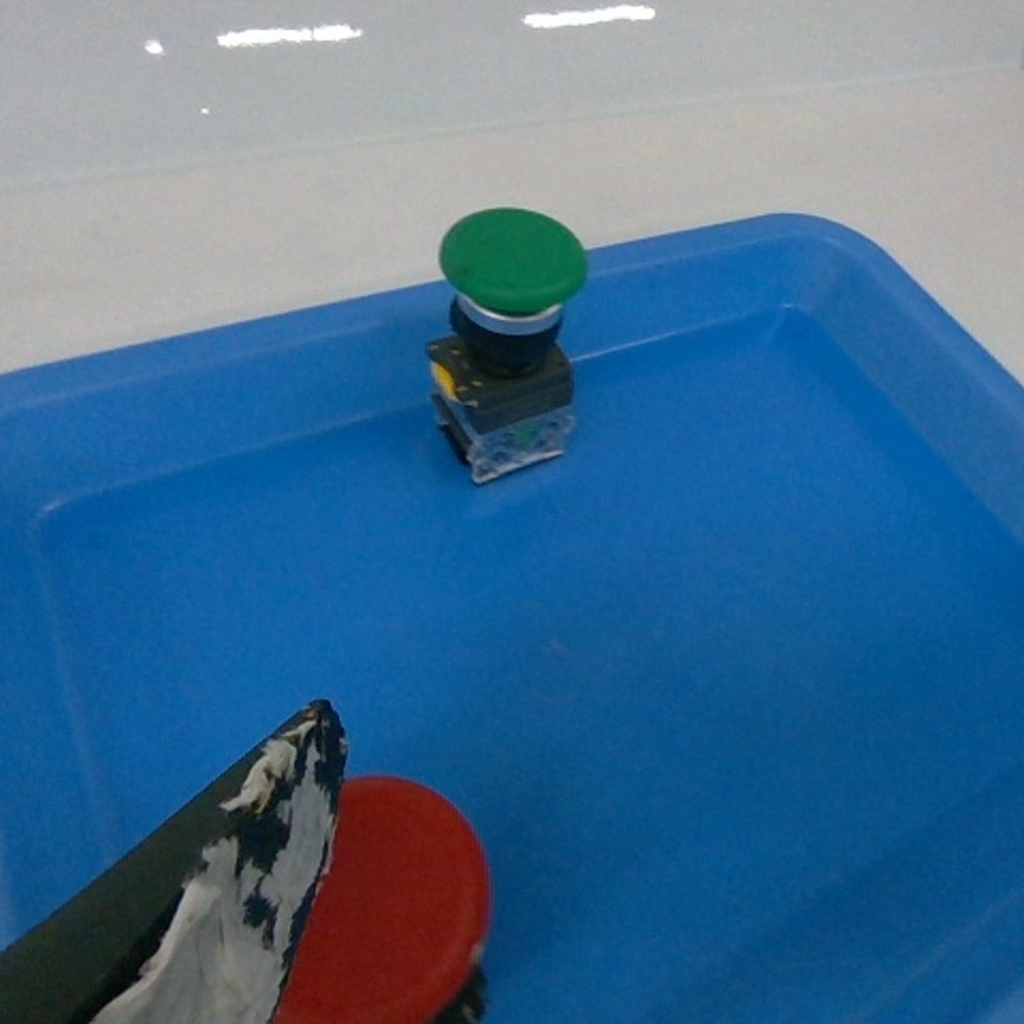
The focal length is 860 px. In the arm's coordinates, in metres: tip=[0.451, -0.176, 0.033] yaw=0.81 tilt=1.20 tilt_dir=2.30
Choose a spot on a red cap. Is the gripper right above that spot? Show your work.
Red cap: at (395, 929)
Spot straight below the gripper: (571, 957)
Gap right in the picture ≈ -0.036 m
Gap up in the picture ≈ -0.012 m (measured parallel to the ground, though from here the point appears above the landing spot)
Picture right, in the arm's axes = (cos(yaw), sin(yaw)) = (cos(0.81), sin(0.81)) = (0.689, 0.724)
Picture up, in the arm's axes = (-sin(yaw), cos(yaw)) = (-0.724, 0.689)
Move = gap right · picture right + gap up · picture up = -0.036 · (0.689, 0.724) + (-0.012) · (-0.724, 0.689) = (-0.016, -0.034) m
Target = tip + move = (0.451, -0.176) + (-0.016, -0.034) = (0.435, -0.210) m
Distance to move = √((-0.016)² + (-0.034)²) = 0.038 m
Lined up (within 0.02 m)? 0.038 ≥ 0.02, so no
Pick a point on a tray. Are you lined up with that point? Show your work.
Tray: at (728, 662)
Spot straight below the gripper: (571, 957)
Gap right in the picture ≈ 0.044 m
Gap up in the picture ≈ 0.081 m
Picture right, in the arm's axes = (cos(yaw), sin(yaw)) = (cos(0.81), sin(0.81)) = (0.689, 0.724)
Picture up, in the arm's axes = (-sin(yaw), cos(yaw)) = (-0.724, 0.689)
Move = gap right · picture right + gap up · picture up = 0.044 · (0.689, 0.724) + 0.081 · (-0.724, 0.689) = (-0.028, 0.088) m
Target = tip + move = (0.451, -0.176) + (-0.028, 0.088) = (0.423, -0.088) m
Distance to move = √((-0.028)² + 0.088²) = 0.092 m
Lined up (within 0.02 m)? 0.092 ≥ 0.02, so no
